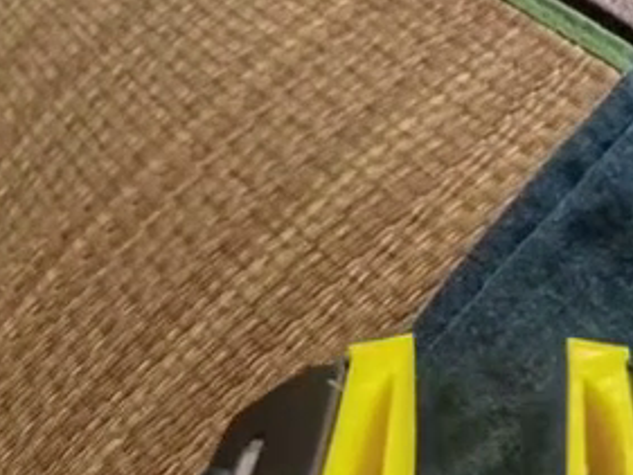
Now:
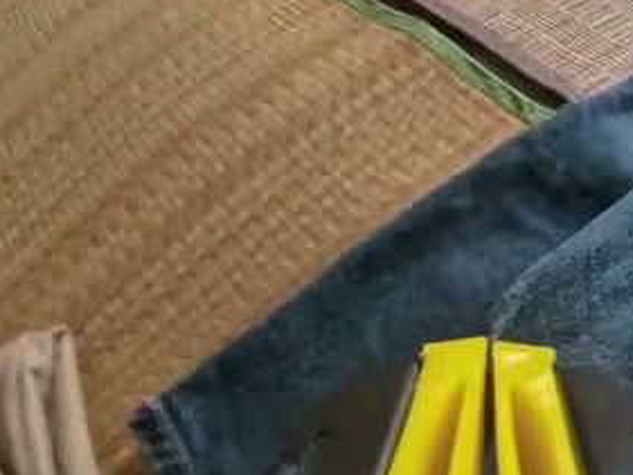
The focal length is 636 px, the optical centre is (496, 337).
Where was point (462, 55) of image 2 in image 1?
out of view
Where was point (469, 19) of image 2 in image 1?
out of view
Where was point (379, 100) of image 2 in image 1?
out of view
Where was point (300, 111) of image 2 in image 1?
out of view
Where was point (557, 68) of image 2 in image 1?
out of view
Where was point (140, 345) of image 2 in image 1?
out of view
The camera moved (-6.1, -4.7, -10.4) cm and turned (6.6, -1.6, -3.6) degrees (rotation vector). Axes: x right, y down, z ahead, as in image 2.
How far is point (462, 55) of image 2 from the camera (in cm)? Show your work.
Match in image 1: out of view, so can't triangulate
Estimated depth ≈ 61.6 cm
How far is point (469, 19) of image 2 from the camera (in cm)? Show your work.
Match in image 1: out of view, so can't triangulate
Estimated depth ≈ 65.3 cm
